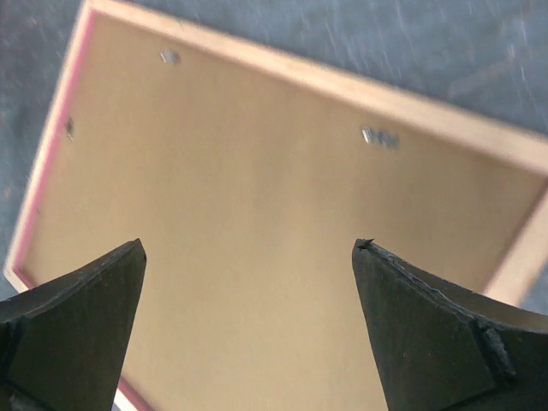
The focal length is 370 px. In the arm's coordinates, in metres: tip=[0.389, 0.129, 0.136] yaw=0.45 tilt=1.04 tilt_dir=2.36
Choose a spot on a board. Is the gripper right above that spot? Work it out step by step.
Board: at (229, 151)
Where the gripper would land: (335, 240)
Error right in the image ≈ -0.086 m
Error up in the image ≈ 0.070 m
Image right, in the arm's axes = (cos(yaw), sin(yaw)) = (cos(0.45), sin(0.45)) = (0.900, 0.435)
Image up, in the arm's axes = (-sin(yaw), cos(yaw)) = (-0.435, 0.900)
Move = error right × image right + error up × image up = -0.086 × (0.900, 0.435) + 0.070 × (-0.435, 0.900) = (-0.108, 0.026) m
Target = tip + move = (0.389, 0.129) + (-0.108, 0.026) = (0.281, 0.155) m
Distance to move = √((-0.108)² + 0.026²) = 0.111 m
Lined up (within 0.02 m)? 0.111 ≥ 0.02, so no
